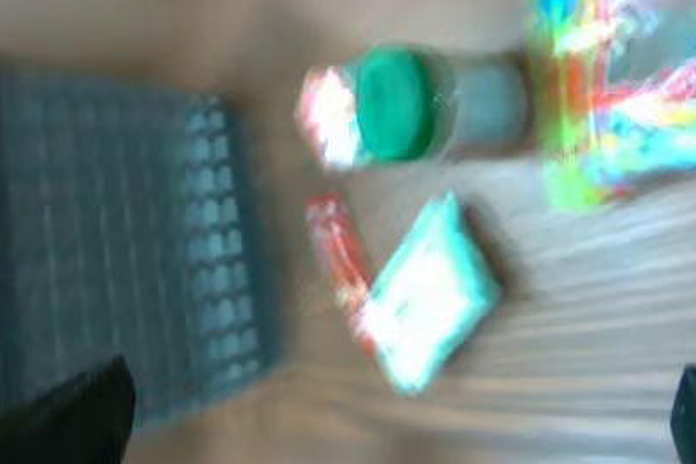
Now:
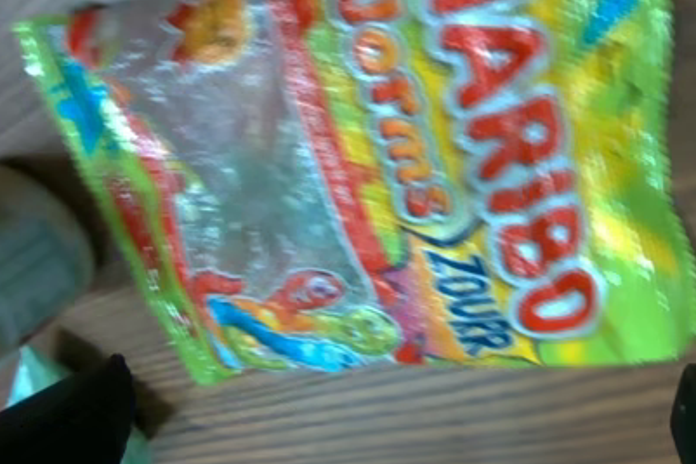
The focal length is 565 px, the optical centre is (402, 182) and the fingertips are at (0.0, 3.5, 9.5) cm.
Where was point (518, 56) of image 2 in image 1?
out of view
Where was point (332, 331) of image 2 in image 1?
out of view
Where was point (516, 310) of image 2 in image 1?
out of view
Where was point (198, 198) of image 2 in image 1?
[630, 36]
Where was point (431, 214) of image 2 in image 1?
out of view
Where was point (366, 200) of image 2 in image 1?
out of view
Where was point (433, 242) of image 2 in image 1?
out of view
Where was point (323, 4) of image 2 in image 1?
out of view
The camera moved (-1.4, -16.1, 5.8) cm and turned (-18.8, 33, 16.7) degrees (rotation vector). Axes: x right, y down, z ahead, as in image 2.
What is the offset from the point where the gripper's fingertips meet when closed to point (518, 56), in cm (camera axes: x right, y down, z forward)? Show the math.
In image 1: out of view, so can't triangulate
Estimated depth ≈ 12.4 cm
Right of the camera = (x − centre x) × depth ÷ focal length = (518 − 402) × 12.4 ÷ 565 = 2.5 cm
Down from the camera = (y − centre y) × depth ÷ focal length = (56 − 182) × 12.4 ÷ 565 = -2.8 cm
Offset = (right, down, depth) − fingertips = (2.5, -2.8, 12.4) − (0.0, 3.5, 9.5) = (2.5, -6.3, 2.9) cm
Is that point where the fingertips would close? no
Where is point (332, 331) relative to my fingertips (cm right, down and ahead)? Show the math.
In image 1: out of view, so can't triangulate
Estimated depth ≈ 16.8 cm
Right of the camera = (x − centre x) × depth ÷ focal length = (332 − 402) × 16.8 ÷ 565 = -2.1 cm
Down from the camera = (y − centre y) × depth ÷ focal length = (331 − 182) × 16.8 ÷ 565 = 4.4 cm
Offset = (right, down, depth) − fingertips = (-2.1, 4.4, 16.8) − (0.0, 3.5, 9.5) = (-2.1, 0.9, 7.3) cm
Is that point where the fingertips would close? no
